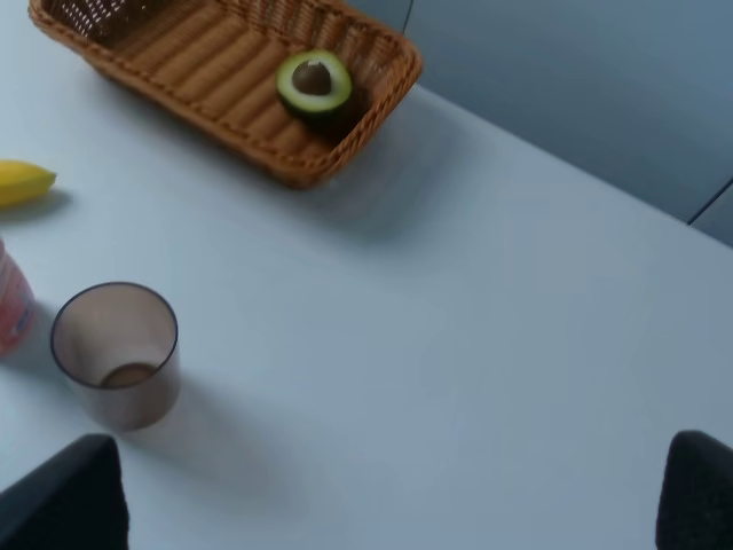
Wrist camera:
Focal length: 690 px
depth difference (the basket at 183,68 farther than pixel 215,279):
0.086 meters.
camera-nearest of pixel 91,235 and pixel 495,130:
Pixel 91,235.
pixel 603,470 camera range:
0.515 meters.
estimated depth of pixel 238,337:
0.511 meters.
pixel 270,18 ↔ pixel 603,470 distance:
0.482 meters.
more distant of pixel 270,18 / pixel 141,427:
Pixel 270,18.
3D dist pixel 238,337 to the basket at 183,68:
0.263 meters.
